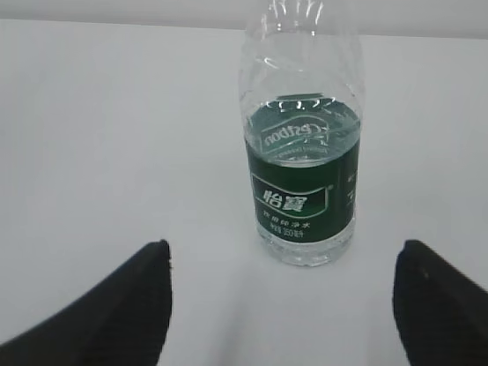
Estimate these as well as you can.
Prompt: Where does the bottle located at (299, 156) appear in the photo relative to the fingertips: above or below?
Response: Above.

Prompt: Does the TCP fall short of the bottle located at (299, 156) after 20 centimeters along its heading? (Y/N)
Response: N.

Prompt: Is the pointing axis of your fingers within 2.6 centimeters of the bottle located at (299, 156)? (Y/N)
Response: Y.

